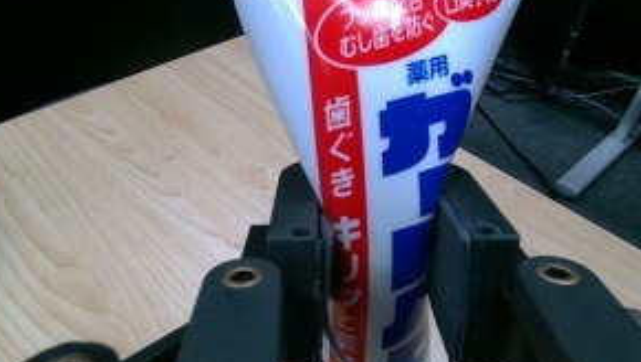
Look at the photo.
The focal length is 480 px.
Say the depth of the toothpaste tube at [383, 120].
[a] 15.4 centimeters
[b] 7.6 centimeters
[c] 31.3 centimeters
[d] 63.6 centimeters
b
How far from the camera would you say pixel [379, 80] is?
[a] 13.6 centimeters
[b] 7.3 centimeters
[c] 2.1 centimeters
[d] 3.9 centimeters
b
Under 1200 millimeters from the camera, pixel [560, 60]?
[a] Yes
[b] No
b
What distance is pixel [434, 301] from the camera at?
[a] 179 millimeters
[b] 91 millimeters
b
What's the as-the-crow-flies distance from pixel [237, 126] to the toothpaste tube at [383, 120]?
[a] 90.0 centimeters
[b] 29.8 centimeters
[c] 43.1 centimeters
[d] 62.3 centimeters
c
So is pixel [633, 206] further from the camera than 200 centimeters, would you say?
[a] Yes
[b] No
b
